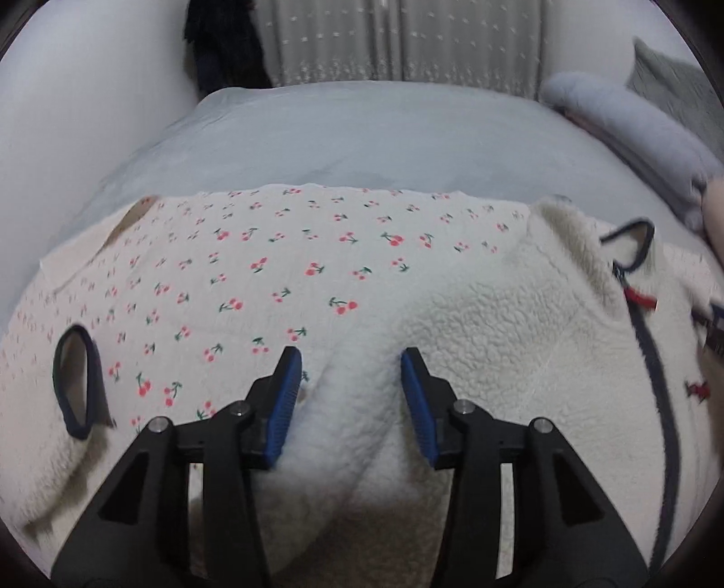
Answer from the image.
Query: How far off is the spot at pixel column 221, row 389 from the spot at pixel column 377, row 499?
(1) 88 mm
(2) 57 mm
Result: (1)
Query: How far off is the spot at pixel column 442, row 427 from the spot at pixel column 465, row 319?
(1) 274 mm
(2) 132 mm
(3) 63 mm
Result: (3)
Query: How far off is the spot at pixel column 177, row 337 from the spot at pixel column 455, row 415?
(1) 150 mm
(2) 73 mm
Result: (1)
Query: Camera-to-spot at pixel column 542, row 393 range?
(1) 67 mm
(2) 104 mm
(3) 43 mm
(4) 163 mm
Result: (2)
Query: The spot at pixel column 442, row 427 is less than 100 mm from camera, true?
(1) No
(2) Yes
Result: (2)
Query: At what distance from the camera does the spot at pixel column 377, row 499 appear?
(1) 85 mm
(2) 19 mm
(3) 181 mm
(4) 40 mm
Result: (1)
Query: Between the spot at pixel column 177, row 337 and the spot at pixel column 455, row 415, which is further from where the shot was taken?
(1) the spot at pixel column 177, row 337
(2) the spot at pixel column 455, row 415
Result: (1)
